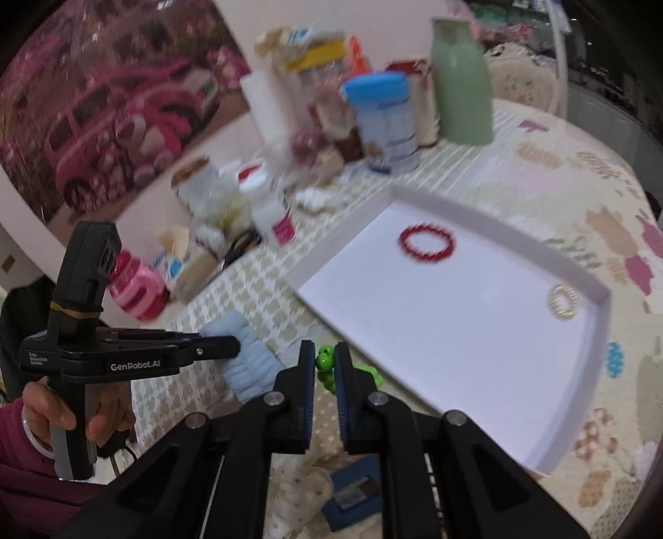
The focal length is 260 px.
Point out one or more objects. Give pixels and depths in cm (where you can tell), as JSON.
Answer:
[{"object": "white tray", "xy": [597, 332]}, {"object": "small dark blue box", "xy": [352, 494], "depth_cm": 14.7}]

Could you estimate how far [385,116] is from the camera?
31.6cm

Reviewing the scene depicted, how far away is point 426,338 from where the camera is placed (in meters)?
0.223

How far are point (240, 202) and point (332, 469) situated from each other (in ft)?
1.315

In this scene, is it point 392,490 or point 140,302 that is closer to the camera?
point 392,490

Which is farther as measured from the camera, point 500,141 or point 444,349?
point 500,141

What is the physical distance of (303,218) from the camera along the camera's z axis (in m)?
0.393

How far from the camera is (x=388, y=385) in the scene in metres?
0.210

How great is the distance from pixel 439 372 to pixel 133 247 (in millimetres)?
520

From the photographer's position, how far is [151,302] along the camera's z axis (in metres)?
0.365

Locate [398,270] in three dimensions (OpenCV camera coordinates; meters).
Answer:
(0.089, -0.014, 0.279)

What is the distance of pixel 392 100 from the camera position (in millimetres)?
293

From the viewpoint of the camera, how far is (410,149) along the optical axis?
1.194 feet

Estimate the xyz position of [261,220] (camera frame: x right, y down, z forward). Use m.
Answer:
(-0.079, -0.086, 0.333)

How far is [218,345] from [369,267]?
7.46 inches

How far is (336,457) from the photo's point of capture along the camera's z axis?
0.606 feet

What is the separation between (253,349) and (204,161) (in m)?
0.337
